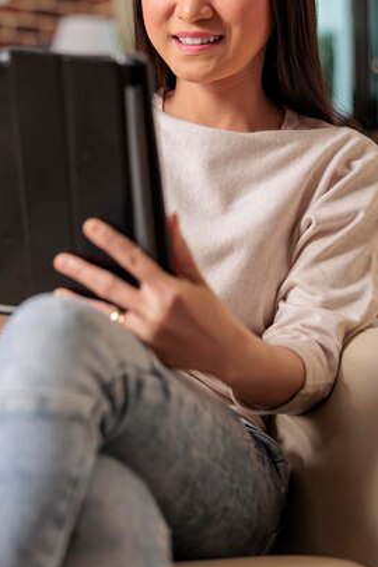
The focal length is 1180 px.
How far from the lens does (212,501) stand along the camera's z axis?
1.06 metres

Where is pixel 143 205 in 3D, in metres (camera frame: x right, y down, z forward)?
(-0.04, -0.07, 1.02)

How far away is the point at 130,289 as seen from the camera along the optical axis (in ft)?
3.39

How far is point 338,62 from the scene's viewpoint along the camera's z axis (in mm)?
4412

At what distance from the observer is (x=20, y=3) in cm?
504

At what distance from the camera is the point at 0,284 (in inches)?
45.8

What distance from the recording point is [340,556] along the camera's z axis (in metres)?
1.19

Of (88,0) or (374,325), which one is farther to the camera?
(88,0)

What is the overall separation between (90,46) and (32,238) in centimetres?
378

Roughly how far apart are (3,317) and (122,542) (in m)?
0.47

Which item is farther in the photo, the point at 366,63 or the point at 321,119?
the point at 366,63

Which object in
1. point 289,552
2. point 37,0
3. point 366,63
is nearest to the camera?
point 289,552

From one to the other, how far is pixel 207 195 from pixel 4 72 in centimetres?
42

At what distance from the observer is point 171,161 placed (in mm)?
1447

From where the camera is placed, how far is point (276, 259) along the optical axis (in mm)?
1359

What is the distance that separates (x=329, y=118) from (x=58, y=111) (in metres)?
0.53

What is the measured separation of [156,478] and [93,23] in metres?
4.08

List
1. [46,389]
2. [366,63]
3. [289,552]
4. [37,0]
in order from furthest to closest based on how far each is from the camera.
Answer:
[37,0] > [366,63] > [289,552] > [46,389]

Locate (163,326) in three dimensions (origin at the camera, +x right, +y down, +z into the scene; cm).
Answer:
(-2, 4, 102)

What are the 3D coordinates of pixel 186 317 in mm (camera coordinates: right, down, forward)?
(-2, 29, 1029)

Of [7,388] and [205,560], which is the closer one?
[7,388]

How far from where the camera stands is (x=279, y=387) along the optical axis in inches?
45.9

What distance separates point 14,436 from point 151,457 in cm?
19
